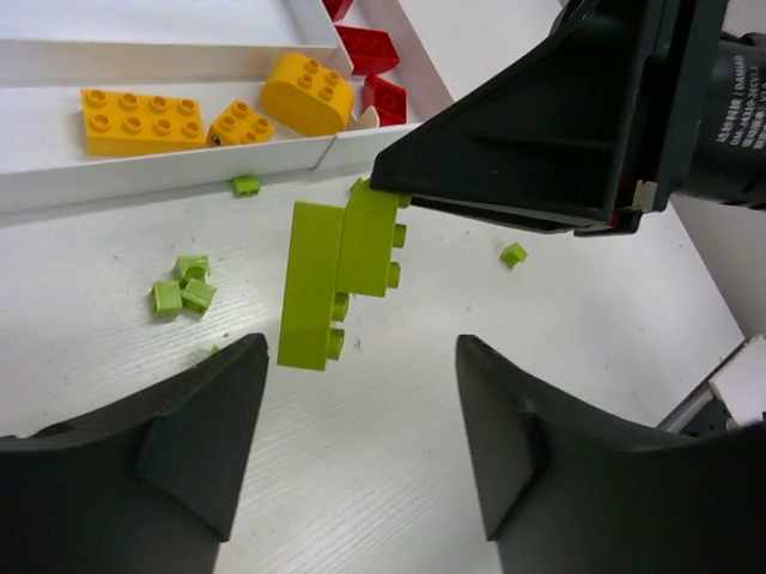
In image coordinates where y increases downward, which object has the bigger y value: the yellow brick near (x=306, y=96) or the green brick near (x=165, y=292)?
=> the green brick
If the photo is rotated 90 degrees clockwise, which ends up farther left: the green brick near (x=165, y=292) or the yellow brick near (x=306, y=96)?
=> the green brick
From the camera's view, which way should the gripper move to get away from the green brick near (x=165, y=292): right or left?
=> right
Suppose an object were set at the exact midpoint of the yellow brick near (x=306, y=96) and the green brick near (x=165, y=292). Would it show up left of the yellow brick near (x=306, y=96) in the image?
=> yes
